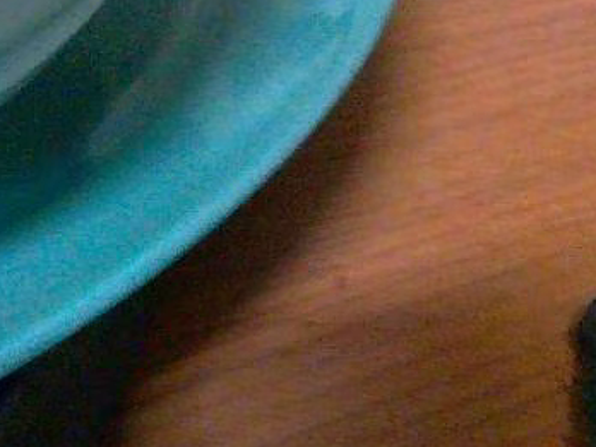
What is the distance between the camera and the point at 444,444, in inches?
Approximately 3.6 inches.

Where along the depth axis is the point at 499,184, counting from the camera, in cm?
It's about 11.9 centimetres away.

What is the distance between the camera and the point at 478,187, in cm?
11.9 centimetres.

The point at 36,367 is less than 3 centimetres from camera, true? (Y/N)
N

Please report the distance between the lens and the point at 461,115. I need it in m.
The depth is 0.129 metres.

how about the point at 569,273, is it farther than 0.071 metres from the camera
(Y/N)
Y

